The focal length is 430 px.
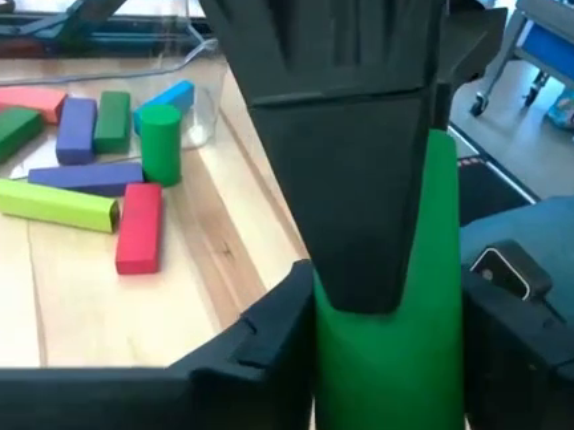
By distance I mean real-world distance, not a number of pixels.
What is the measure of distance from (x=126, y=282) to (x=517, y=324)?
26.4cm

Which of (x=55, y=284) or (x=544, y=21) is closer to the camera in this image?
(x=55, y=284)

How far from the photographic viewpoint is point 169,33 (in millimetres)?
512

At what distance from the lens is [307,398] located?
8.4cm

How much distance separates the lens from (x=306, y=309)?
80 millimetres

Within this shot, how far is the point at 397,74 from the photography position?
0.201ft

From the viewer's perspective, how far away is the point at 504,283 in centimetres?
28.2

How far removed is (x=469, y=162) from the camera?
1893mm

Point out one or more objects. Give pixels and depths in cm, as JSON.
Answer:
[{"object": "green cylinder block", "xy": [389, 352], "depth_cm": 7.4}]

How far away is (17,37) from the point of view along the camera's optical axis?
1.469 feet

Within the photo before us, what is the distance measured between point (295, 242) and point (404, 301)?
0.264m

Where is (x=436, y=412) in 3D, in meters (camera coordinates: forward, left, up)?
(0.075, -0.027, -0.036)

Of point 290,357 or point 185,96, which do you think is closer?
point 290,357

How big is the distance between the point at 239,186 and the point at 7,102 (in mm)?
200

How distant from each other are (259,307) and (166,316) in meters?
0.213

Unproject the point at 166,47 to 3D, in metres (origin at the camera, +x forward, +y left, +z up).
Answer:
(0.509, 0.136, 0.193)

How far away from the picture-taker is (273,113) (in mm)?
69

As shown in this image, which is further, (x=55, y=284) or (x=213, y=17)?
(x=55, y=284)
